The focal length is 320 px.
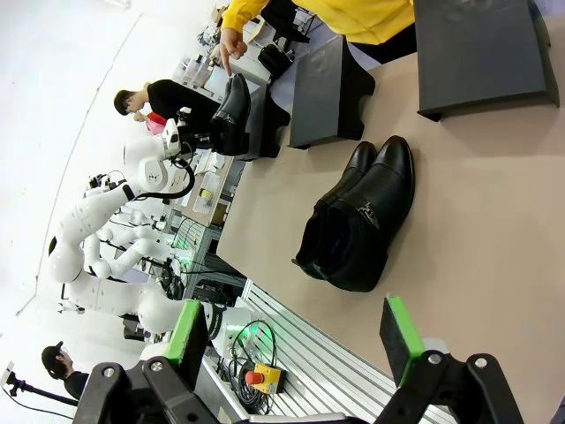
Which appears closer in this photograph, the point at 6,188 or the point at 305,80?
the point at 305,80

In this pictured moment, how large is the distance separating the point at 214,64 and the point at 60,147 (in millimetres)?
2499

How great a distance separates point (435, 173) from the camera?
17.84 inches

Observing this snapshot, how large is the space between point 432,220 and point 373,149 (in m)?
0.194

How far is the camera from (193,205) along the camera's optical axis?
2.398 meters

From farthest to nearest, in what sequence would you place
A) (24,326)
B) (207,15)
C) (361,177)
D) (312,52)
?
(207,15)
(24,326)
(312,52)
(361,177)

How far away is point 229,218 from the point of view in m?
1.211

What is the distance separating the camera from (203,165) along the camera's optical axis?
8.204 ft

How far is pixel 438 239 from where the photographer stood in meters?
0.415

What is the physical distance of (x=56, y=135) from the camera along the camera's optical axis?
3.670 metres

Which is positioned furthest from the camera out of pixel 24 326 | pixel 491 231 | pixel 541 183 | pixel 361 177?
pixel 24 326

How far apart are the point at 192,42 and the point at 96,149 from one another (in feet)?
6.897

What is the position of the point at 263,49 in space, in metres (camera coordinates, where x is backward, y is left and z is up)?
(-3.820, 0.258, 2.205)

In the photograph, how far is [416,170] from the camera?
0.490 m

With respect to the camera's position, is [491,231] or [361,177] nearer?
[491,231]

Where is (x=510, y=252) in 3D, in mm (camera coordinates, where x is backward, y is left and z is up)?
(-313, -270, -40)

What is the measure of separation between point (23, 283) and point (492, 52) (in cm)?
576.8

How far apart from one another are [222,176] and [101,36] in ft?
11.513

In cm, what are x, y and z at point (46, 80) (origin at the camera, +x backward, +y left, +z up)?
(-335.9, 335.0, 194.1)

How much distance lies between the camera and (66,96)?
358.4 centimetres

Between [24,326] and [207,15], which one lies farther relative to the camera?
[207,15]

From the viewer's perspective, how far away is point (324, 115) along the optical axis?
2.185 ft

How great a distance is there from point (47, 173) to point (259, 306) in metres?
4.362
